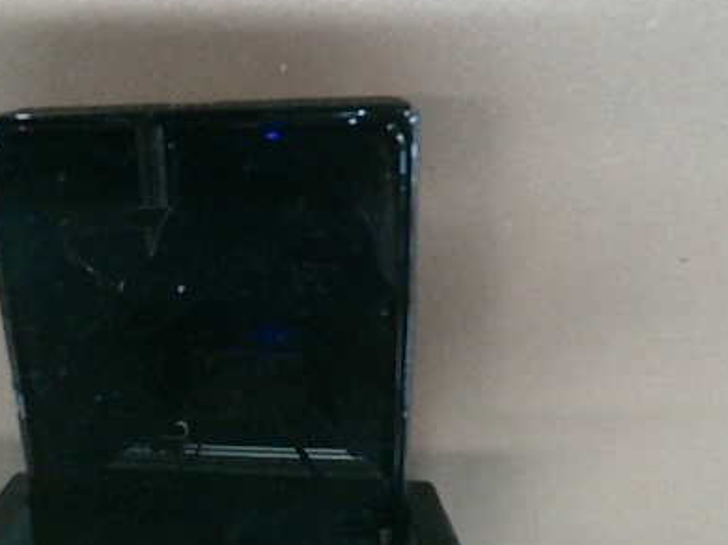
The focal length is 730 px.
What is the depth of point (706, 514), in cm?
15.5
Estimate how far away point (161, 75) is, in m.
0.128
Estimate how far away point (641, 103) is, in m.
0.127
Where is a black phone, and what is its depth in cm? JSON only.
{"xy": [204, 260], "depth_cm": 11.6}
